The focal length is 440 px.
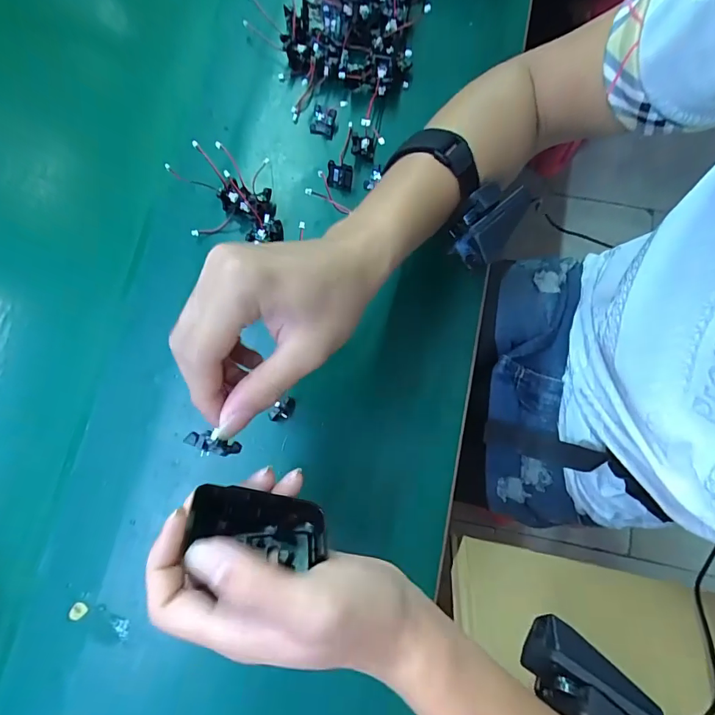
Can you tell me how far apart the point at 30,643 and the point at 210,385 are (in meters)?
0.284

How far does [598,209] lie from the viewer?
1128mm

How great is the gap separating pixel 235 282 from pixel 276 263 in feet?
0.074

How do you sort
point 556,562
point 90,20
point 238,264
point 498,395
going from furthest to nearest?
point 90,20 → point 498,395 → point 556,562 → point 238,264

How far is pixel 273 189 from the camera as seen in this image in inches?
15.64

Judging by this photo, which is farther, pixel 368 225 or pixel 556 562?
pixel 556 562

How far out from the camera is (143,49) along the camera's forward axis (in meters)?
0.789

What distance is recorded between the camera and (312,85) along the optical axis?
0.427m

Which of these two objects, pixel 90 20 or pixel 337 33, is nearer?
pixel 337 33

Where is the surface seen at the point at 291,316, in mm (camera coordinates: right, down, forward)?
(-33, -20, 217)

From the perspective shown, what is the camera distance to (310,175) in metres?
0.395

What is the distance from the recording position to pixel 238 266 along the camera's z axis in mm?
205

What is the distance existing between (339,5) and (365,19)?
0.028 meters

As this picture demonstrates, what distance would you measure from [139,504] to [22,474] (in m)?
0.104

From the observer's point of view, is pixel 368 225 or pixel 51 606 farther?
pixel 51 606

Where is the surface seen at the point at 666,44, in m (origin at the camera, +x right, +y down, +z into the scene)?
(0.172, -0.174, 0.242)

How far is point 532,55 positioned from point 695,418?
0.287 m

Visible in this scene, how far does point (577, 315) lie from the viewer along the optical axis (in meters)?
0.426

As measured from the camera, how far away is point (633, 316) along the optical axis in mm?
328

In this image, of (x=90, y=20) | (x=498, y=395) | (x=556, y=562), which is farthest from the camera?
(x=90, y=20)

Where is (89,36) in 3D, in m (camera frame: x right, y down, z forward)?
(-0.493, -0.590, 0.801)

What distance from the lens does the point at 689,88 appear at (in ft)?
0.805

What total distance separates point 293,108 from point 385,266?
0.256 metres
